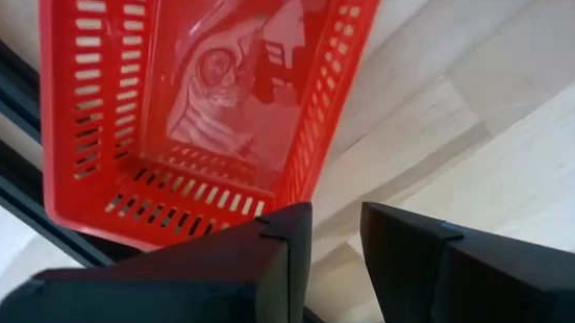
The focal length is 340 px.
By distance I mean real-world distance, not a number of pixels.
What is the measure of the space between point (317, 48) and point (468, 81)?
0.08m

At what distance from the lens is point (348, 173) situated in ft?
0.64

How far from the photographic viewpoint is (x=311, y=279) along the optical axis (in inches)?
8.95

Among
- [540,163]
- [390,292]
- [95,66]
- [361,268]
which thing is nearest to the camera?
[390,292]

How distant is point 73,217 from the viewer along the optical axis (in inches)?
6.27

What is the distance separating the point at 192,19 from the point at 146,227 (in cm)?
10.5

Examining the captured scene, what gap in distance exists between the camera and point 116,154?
0.18 metres

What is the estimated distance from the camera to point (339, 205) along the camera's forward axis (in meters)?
0.20

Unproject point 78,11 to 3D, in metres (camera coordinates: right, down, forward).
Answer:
(-0.080, -0.057, 0.132)

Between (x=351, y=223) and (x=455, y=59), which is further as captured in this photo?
(x=351, y=223)

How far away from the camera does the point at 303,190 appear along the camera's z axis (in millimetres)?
153

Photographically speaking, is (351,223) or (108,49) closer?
(108,49)

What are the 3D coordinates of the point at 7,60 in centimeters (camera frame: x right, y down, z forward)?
(-14.3, -5.2, 17.9)

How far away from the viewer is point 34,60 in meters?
0.19

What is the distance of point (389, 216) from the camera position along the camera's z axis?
85 millimetres

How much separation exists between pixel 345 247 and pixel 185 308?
18.9cm

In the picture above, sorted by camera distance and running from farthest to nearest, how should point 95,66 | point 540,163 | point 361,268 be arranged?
point 361,268
point 540,163
point 95,66

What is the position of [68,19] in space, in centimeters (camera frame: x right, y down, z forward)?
(-8.2, -5.3, 12.9)

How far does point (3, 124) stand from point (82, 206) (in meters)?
0.08

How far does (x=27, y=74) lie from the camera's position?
183mm

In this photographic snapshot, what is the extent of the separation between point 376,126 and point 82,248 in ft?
0.64

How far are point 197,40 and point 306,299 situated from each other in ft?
0.59

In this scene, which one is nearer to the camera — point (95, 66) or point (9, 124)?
point (95, 66)
